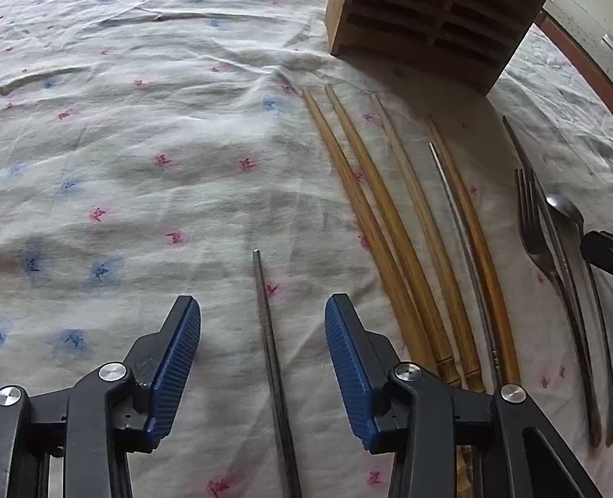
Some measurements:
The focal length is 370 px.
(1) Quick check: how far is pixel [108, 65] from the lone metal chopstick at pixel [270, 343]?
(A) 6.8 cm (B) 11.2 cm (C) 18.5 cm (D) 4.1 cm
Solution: C
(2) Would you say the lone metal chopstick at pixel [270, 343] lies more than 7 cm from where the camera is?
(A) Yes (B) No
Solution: A
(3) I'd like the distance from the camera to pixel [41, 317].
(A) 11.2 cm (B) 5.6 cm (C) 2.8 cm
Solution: A
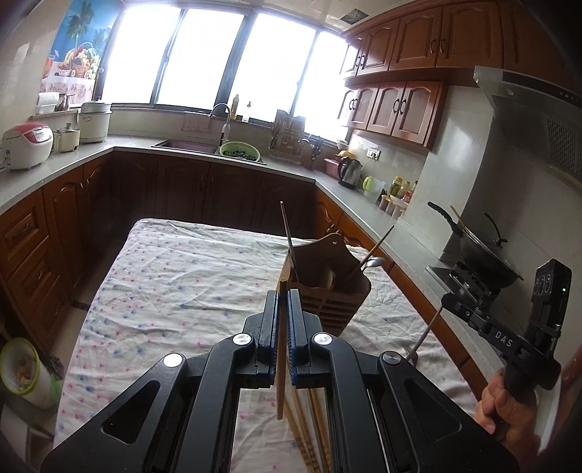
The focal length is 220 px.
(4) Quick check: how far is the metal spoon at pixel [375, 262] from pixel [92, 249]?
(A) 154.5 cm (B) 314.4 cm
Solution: A
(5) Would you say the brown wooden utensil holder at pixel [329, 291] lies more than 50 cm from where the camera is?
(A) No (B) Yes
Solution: A
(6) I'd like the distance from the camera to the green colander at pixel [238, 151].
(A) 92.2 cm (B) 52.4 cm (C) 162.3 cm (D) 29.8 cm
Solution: C
